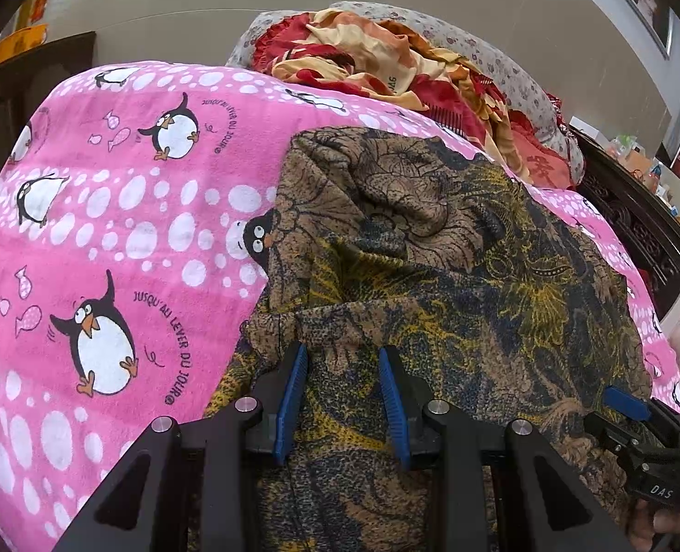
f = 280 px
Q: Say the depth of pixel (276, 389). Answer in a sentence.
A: The camera depth at pixel (276, 389) is 3.2 inches.
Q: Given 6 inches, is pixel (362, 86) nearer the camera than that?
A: Nope.
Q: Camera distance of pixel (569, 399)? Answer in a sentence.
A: The distance from the camera to pixel (569, 399) is 4.7 inches.
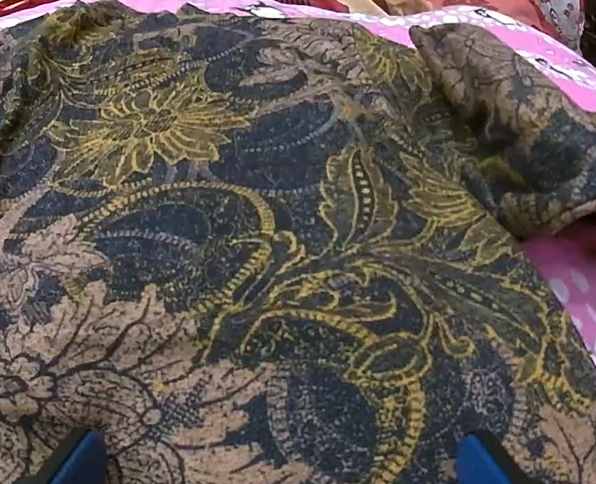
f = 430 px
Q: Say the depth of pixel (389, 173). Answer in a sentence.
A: The camera depth at pixel (389, 173) is 7.5 inches.
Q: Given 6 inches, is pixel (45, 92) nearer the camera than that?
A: Nope.
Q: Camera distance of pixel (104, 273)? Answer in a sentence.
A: The distance from the camera to pixel (104, 273) is 5.5 inches.
